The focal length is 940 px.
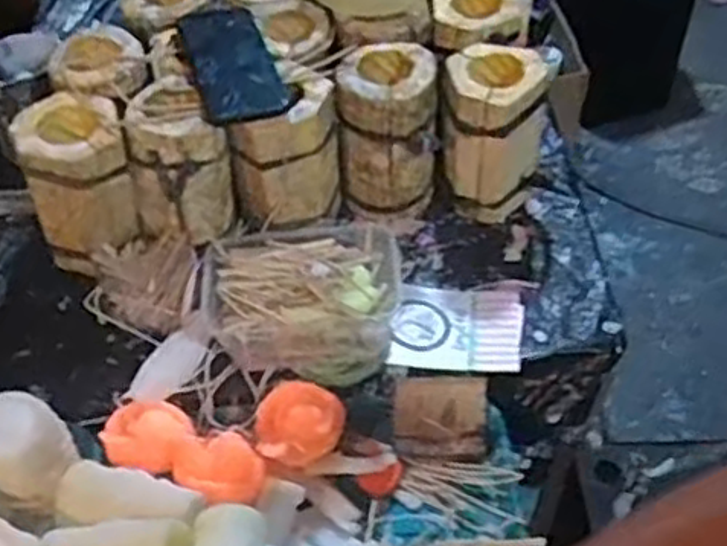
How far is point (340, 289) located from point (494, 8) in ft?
1.141

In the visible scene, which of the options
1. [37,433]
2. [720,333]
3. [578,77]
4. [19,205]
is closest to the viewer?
[37,433]

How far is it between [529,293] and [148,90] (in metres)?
0.392

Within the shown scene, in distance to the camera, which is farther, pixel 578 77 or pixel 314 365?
pixel 578 77

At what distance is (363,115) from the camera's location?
2.778 ft

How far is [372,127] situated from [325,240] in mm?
111

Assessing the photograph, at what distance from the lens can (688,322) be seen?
1.768m

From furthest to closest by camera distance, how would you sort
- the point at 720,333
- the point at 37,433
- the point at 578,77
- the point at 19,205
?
the point at 720,333 > the point at 578,77 > the point at 19,205 > the point at 37,433

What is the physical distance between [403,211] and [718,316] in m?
1.070

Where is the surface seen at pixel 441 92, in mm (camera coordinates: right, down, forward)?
(72, -166, 874)

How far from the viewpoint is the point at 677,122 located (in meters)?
2.132

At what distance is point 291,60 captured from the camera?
2.865 ft

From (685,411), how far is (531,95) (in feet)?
3.130

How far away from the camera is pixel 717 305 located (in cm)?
180.6

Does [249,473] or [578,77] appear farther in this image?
[578,77]

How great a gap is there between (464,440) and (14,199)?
0.494 m

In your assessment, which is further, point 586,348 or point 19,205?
point 19,205

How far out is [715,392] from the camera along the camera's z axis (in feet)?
5.396

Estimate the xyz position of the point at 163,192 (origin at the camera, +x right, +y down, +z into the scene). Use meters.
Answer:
(-0.175, -0.070, 0.824)

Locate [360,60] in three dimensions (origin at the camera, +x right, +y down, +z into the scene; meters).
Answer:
(-0.003, -0.196, 0.876)

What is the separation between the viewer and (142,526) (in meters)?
0.669

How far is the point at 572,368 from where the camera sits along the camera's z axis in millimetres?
846

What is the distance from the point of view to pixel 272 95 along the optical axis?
2.710ft
